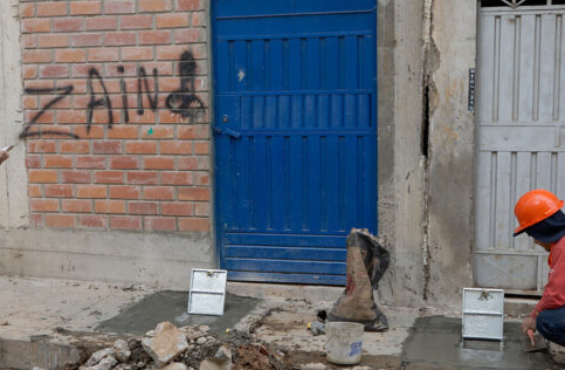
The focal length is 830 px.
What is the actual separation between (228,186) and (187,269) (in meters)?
0.75

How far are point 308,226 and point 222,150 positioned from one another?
0.91m

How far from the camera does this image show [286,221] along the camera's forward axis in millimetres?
6533

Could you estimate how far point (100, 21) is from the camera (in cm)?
675

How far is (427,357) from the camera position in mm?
5024

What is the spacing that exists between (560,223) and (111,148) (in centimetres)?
365

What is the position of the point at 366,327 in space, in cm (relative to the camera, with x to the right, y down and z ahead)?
(56, 95, 555)

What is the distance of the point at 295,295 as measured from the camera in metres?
6.45

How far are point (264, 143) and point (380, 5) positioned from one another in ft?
4.46

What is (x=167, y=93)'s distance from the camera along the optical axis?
6627 millimetres

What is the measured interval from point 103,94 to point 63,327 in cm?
203

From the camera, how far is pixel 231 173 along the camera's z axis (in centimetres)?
662

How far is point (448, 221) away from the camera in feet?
19.8

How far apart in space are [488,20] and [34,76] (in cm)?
366

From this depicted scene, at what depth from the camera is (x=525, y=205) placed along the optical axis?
15.5ft

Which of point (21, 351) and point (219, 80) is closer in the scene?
point (21, 351)

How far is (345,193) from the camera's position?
636cm

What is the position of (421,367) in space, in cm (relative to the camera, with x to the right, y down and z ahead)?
(82, 107, 490)

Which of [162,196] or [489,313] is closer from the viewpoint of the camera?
[489,313]

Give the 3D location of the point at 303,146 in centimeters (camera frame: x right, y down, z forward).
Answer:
(16, -29, 643)
